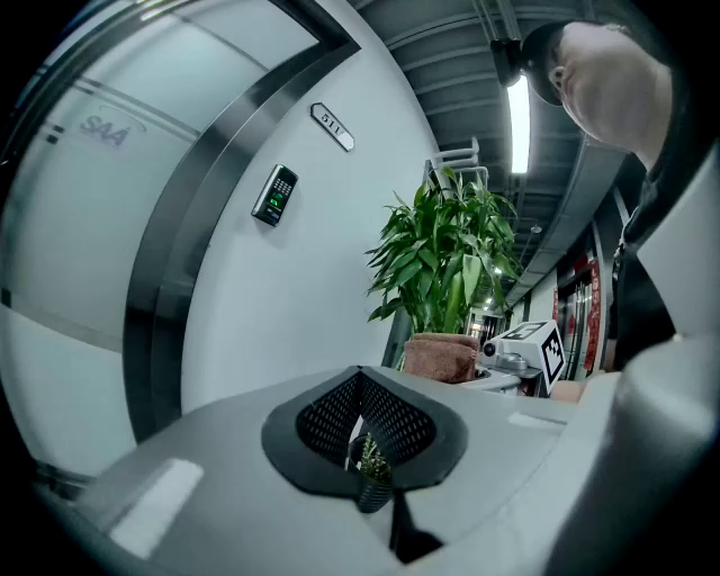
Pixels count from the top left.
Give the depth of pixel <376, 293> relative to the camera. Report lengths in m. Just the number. 0.904
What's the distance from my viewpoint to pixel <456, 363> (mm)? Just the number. 134
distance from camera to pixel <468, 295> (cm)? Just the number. 38.9
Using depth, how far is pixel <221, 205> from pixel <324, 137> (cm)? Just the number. 50.2
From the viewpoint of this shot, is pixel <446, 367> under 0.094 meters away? no
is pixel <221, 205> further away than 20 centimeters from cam yes
